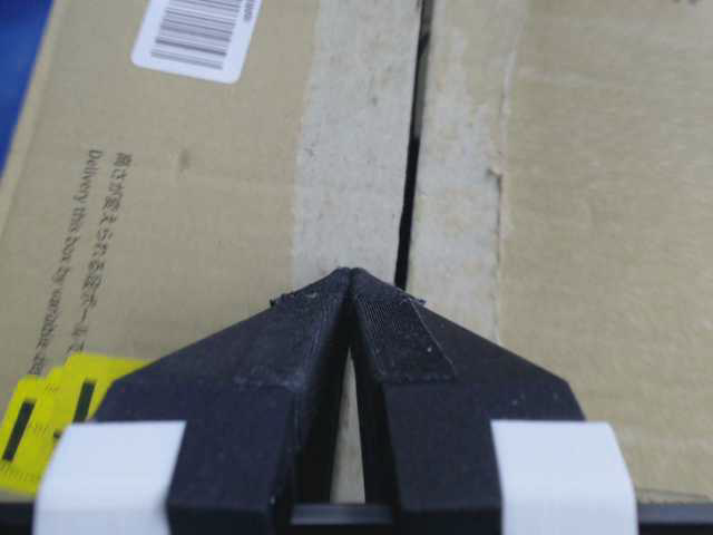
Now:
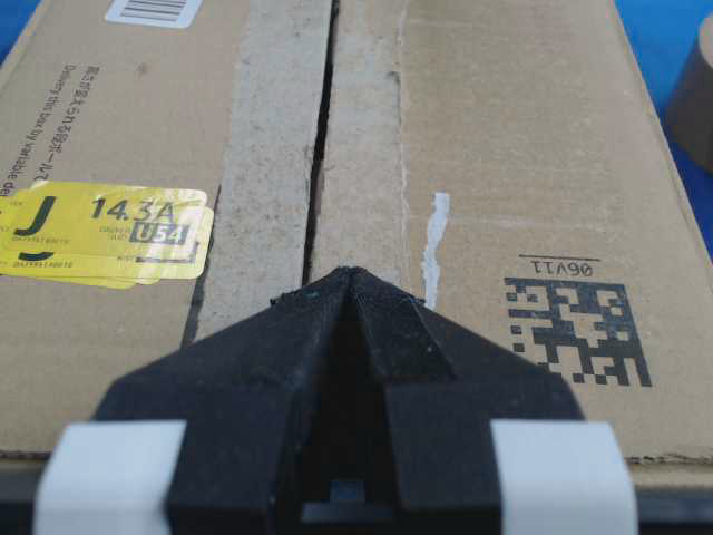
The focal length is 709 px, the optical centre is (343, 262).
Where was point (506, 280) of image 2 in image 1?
out of view
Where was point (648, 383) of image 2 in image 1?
out of view
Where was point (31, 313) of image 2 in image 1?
out of view
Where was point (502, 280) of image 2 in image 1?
out of view
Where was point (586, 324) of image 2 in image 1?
out of view
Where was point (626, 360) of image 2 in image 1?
out of view
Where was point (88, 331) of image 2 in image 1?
out of view
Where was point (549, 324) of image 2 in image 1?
out of view
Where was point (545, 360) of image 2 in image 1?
out of view
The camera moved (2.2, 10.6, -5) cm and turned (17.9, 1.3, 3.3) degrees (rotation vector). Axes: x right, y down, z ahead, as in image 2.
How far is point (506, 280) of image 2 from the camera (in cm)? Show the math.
In image 1: out of view, so can't triangulate
Estimated depth ≈ 17.1 cm
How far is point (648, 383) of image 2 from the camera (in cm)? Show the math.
In image 1: out of view, so can't triangulate
Estimated depth ≈ 16.2 cm
